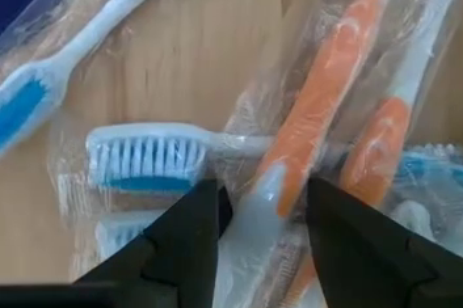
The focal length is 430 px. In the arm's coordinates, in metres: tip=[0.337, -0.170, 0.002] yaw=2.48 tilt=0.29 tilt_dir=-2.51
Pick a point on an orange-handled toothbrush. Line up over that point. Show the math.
Orange-handled toothbrush: at (320, 102)
Spot straight below the gripper: (258, 193)
Gap right in the picture: about 0.014 m
Gap up in the picture: about 0.024 m
Picture right, in the arm's axes = (cos(yaw), sin(yaw)) = (cos(2.48), sin(2.48)) = (-0.789, 0.614)
Picture up, in the arm's axes = (-sin(yaw), cos(yaw)) = (-0.614, -0.789)
Move = gap right * picture right + gap up * picture up = 0.014 * (-0.789, 0.614) + 0.024 * (-0.614, -0.789) = (-0.026, -0.010) m
Goal = tip + move = (0.337, -0.170) + (-0.026, -0.010) = (0.311, -0.180) m
Distance to move = sqrt((-0.026)^2 + (-0.010)^2) = 0.028 m
Lined up before moving (within 0.02 m)? 0.028 >= 0.02, so no
